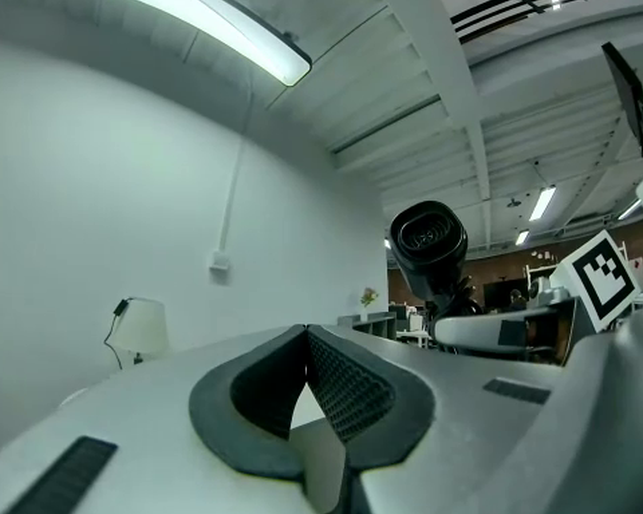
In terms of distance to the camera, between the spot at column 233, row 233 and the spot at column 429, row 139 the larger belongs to the spot at column 429, row 139.
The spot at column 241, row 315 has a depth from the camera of 104 cm.
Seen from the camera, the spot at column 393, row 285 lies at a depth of 512 cm.
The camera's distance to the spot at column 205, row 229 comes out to 93 cm.
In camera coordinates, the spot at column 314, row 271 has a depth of 149 cm.
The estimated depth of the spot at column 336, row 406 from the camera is 8 cm.
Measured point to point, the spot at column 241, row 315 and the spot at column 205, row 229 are 50 cm apart.
